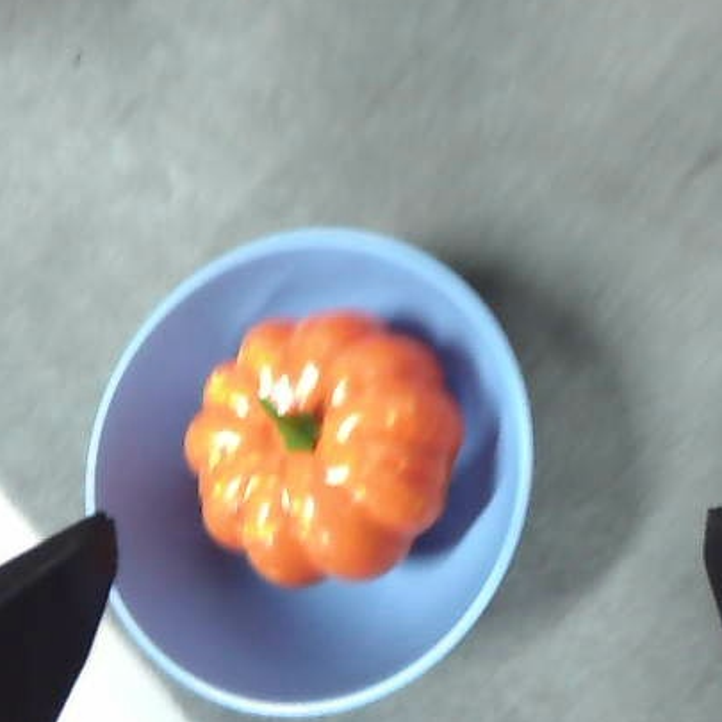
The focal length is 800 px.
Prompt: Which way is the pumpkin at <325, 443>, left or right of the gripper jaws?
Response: left

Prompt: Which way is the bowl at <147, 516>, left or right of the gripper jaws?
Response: left

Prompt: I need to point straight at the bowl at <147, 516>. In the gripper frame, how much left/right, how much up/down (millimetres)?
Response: left 82 millimetres / down 69 millimetres

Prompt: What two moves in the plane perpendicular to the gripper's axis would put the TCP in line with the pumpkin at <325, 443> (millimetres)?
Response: left 23 millimetres / down 32 millimetres

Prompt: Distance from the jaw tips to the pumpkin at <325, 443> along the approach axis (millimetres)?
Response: 90 millimetres

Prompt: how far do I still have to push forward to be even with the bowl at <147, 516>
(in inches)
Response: 4.4 inches

